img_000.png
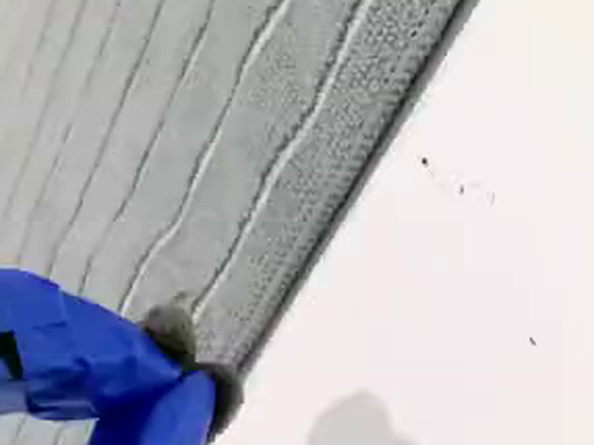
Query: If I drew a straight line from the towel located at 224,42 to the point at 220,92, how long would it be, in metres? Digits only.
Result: 0.011
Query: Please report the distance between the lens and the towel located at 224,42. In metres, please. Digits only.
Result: 0.194
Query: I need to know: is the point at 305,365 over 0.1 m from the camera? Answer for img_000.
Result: yes
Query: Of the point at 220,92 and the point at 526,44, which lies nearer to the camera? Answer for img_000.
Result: point at 526,44
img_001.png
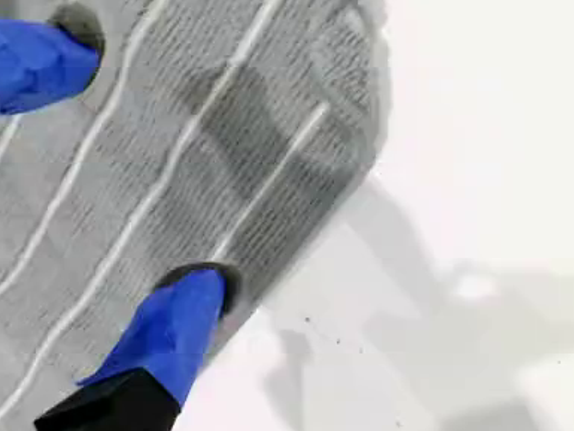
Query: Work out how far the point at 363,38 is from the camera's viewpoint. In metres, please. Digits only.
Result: 0.139
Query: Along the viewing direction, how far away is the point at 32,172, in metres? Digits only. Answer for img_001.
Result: 0.188
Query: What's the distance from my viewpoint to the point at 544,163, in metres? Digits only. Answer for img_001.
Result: 0.137
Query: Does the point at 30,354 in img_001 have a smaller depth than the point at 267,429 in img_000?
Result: no
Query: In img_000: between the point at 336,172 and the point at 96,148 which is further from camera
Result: point at 96,148
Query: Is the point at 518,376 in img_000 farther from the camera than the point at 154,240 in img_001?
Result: no
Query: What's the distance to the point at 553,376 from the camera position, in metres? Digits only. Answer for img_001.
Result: 0.155
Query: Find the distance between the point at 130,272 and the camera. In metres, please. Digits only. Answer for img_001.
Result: 0.184
